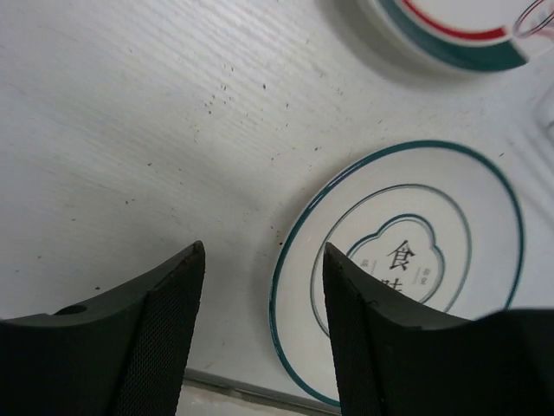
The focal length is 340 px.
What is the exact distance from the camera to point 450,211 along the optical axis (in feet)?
0.828

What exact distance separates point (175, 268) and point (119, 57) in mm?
122

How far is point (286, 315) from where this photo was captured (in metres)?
0.237

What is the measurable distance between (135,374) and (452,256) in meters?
0.253

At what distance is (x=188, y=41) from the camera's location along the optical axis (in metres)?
0.176

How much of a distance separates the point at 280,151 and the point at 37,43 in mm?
131

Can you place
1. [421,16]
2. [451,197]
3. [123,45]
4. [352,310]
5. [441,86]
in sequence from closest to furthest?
[352,310] < [123,45] < [421,16] < [441,86] < [451,197]

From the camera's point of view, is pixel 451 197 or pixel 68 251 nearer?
pixel 68 251

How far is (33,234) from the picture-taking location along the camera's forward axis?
0.180 metres

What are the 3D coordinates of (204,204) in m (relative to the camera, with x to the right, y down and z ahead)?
(-0.043, -0.005, 0.201)

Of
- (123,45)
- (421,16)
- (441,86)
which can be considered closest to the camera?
(123,45)

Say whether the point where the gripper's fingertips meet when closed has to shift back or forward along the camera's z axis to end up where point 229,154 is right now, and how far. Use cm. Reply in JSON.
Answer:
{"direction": "forward", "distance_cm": 4.8}

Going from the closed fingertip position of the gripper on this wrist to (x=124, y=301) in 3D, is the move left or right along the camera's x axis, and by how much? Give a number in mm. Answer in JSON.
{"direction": "left", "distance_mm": 31}

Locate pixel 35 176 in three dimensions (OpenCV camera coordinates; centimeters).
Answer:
(-12.4, -1.9, 17.3)

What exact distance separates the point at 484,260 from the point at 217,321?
219 millimetres

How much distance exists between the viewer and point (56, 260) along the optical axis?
0.613 feet

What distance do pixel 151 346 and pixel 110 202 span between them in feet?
0.404

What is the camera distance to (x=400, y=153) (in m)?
0.227

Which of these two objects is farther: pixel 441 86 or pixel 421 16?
pixel 441 86

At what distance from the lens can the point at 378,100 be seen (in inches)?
8.40

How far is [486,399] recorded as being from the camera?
3.9 cm

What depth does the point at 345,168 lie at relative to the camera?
218 millimetres

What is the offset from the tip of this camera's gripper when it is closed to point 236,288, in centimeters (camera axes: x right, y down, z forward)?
(-2.0, 3.2, 7.2)

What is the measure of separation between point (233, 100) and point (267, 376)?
7.59 inches

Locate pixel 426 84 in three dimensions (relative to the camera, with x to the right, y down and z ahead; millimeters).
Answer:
(97, -84, 220)

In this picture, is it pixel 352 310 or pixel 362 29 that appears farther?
pixel 362 29

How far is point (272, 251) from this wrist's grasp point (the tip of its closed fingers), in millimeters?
72
